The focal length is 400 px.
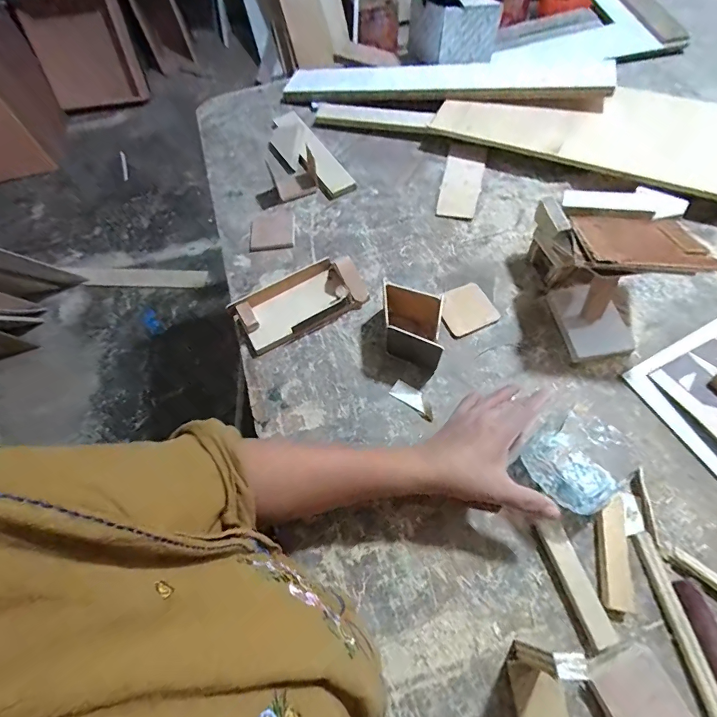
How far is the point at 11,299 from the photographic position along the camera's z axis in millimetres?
1546

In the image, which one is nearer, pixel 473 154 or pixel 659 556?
pixel 659 556

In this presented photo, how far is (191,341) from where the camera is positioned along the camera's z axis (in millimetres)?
1549

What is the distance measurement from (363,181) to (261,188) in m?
0.171

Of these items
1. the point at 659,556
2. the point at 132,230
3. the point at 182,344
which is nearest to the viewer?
the point at 659,556

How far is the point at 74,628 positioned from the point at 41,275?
1.857m

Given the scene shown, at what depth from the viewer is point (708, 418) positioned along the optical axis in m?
0.444

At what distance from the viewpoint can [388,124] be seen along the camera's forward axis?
725 mm

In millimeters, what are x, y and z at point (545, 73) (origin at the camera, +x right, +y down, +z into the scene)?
(354, -539, 760)

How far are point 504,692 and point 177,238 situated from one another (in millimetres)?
1873

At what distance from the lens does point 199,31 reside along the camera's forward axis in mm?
2135

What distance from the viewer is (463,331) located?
52.1 cm

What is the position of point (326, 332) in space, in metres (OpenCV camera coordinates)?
(-0.043, -0.035, 0.540)

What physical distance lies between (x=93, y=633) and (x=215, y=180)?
27.42 inches

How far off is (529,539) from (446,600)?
105mm

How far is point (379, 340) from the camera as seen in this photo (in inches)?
20.70

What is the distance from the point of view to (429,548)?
1.357 ft

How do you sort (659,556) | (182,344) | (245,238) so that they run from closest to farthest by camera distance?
(659,556) < (245,238) < (182,344)

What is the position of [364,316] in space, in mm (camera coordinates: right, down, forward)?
(9, -57, 546)

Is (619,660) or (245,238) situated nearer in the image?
(619,660)

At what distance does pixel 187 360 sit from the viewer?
1534 mm

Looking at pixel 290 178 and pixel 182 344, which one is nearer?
pixel 290 178

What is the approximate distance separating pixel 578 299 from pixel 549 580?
33.1cm
